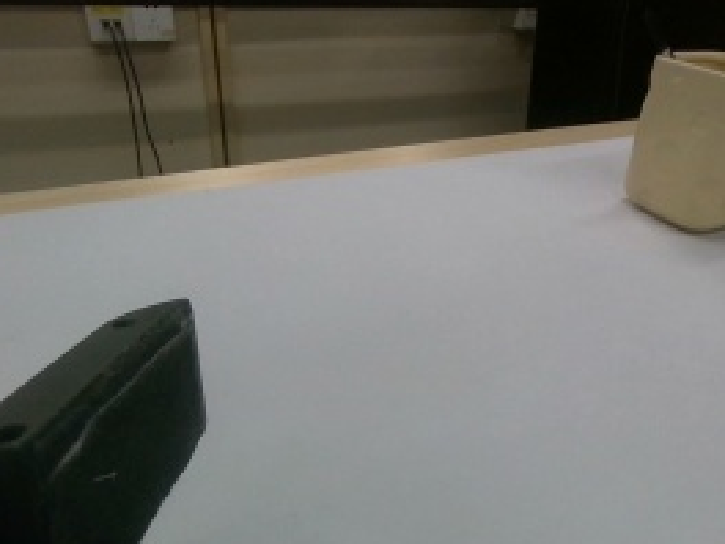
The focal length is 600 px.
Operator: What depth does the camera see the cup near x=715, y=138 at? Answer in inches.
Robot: 14.4
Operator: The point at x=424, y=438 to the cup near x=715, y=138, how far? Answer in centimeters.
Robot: 28.5
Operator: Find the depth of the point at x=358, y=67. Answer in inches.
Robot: 63.0
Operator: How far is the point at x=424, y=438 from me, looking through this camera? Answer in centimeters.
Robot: 23.4
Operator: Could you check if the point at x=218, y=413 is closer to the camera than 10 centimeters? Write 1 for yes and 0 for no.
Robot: 0
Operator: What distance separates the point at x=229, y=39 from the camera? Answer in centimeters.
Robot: 143.4
